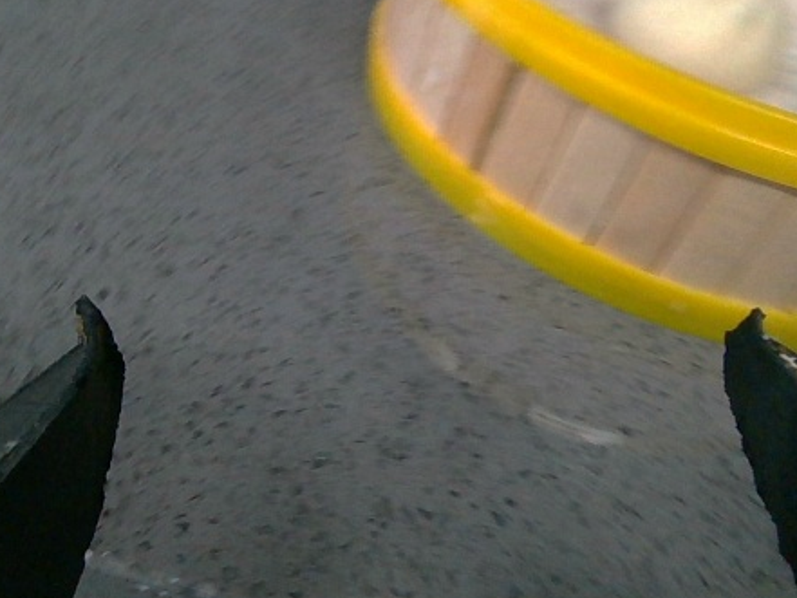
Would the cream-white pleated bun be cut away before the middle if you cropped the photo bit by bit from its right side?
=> yes
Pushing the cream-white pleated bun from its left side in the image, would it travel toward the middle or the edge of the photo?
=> the edge
